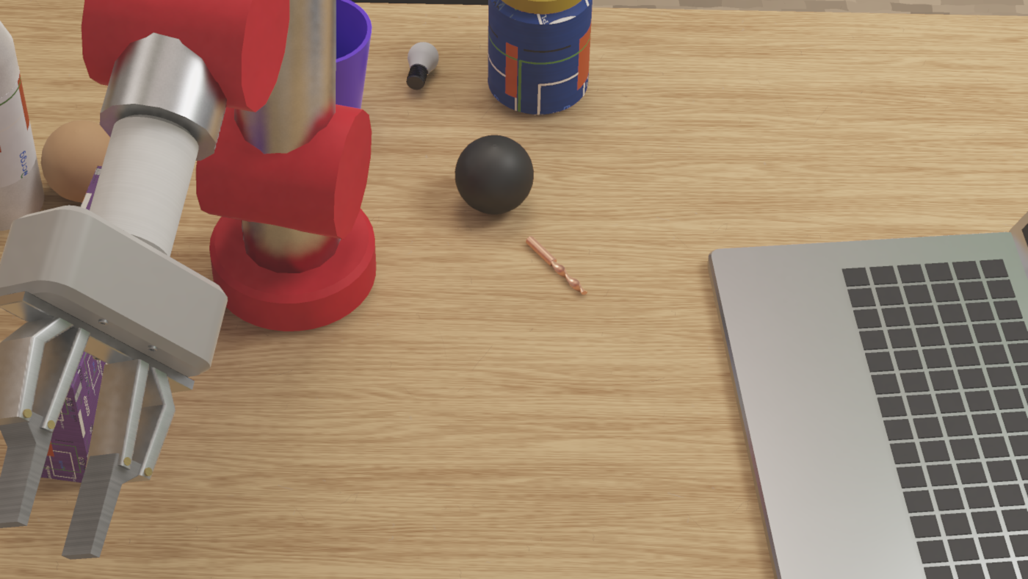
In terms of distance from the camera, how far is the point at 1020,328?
1423 millimetres

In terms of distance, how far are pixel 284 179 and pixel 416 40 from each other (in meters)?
0.318

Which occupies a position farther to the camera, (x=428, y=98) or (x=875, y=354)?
(x=428, y=98)

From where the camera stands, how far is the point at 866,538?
1.305m

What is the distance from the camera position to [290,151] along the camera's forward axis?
134.5 centimetres

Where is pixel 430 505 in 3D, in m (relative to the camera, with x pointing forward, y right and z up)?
(1.333, -0.051, -0.133)

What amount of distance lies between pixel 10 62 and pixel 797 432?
0.561 m

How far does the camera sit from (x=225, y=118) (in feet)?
4.448

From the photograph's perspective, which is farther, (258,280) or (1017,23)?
(1017,23)

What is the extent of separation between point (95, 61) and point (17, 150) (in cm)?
29.6

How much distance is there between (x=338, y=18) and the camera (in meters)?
1.546

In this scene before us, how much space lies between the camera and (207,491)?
1337mm

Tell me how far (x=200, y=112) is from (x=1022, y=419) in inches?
22.21

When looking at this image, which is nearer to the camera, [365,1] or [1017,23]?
[1017,23]

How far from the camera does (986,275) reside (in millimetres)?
1456

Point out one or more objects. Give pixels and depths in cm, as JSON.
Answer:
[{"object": "laptop", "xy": [884, 402], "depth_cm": 137.8}]

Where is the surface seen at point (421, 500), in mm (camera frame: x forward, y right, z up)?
(1335, -57, -130)

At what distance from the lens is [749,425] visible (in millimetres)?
1365
